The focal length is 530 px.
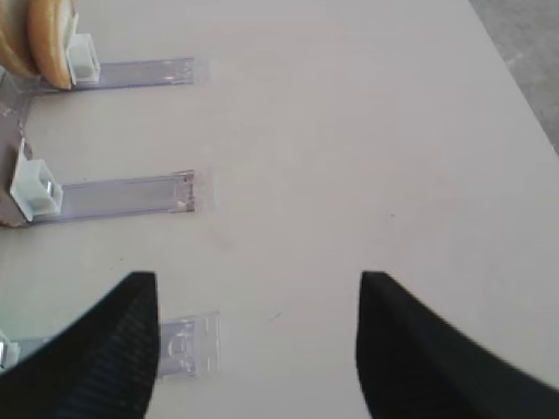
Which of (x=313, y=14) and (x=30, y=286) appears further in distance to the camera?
(x=313, y=14)

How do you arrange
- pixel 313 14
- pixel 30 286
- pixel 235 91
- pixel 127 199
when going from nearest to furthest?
1. pixel 30 286
2. pixel 127 199
3. pixel 235 91
4. pixel 313 14

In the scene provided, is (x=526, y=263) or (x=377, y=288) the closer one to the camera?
(x=377, y=288)

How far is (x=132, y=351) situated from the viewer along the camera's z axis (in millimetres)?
100

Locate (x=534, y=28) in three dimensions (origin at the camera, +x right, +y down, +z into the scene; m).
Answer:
(0.921, -0.655, 1.972)

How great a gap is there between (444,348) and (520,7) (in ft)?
7.539

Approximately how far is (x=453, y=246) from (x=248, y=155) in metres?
0.171

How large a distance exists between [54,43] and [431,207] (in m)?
0.322

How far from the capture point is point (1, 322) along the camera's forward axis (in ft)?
1.141

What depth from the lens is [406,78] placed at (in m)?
0.492

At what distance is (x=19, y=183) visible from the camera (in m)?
0.365

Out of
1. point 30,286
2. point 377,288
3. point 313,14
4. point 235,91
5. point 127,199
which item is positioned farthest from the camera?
point 313,14

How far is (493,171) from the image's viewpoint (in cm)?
42.4

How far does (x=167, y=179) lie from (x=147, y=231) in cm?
5.0

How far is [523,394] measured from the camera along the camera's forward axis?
0.073 meters

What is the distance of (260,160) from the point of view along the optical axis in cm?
43.3

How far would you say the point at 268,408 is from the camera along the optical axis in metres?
0.316

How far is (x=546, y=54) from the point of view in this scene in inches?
74.11

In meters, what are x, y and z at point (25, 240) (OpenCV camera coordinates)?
(-0.186, 0.022, 0.386)

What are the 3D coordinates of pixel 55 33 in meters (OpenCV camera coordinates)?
(-0.179, -0.141, 0.419)

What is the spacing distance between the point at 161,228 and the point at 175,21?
0.867 feet

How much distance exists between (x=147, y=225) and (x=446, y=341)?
33.0cm

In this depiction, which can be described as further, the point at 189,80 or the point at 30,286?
the point at 189,80
